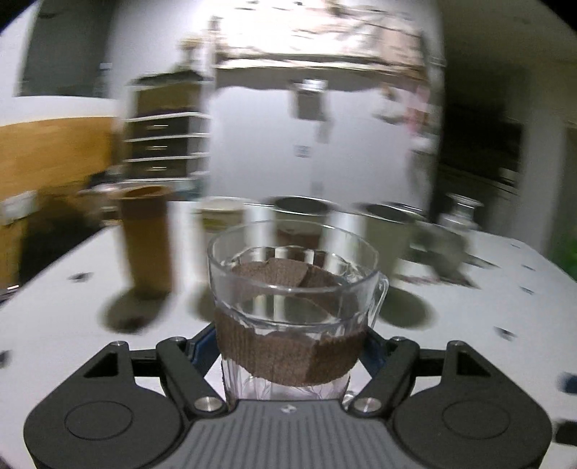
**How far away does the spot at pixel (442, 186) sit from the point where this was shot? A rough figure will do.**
Roughly 262 cm.

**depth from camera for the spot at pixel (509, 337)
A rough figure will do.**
Close to 25 cm.

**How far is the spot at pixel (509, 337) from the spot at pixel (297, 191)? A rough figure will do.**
114 cm

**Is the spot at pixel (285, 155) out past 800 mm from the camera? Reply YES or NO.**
YES

